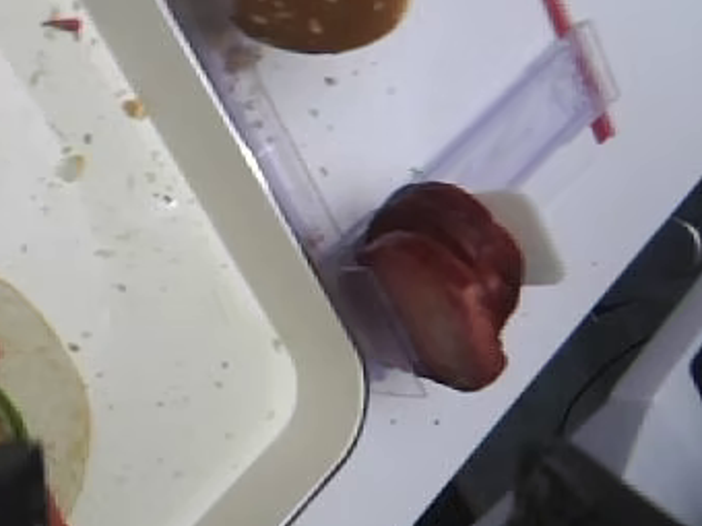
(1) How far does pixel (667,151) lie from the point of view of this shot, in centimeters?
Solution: 47.4 cm, roughly.
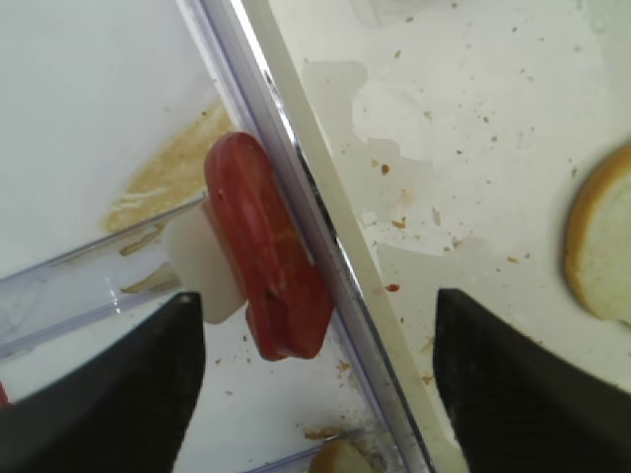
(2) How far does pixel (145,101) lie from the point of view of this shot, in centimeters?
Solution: 20.0 cm, roughly.
